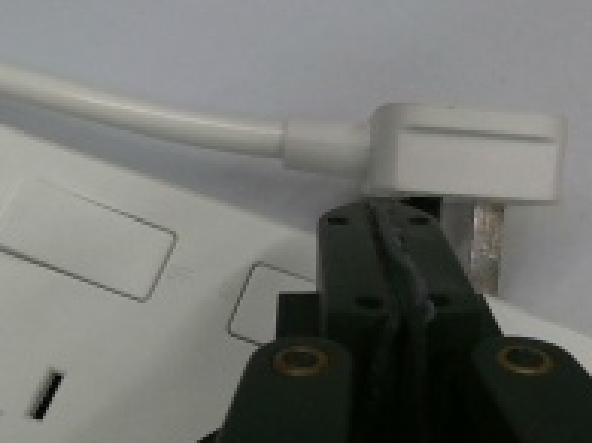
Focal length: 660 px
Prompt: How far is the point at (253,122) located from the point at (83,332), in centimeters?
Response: 5.1 cm.

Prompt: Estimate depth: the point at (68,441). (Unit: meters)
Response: 0.103 m.

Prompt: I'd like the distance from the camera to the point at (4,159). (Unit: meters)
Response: 0.123 m.

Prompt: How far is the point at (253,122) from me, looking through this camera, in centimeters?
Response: 13.2 cm.

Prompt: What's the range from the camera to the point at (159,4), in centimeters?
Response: 17.0 cm.

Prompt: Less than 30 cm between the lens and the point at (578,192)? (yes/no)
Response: Yes.

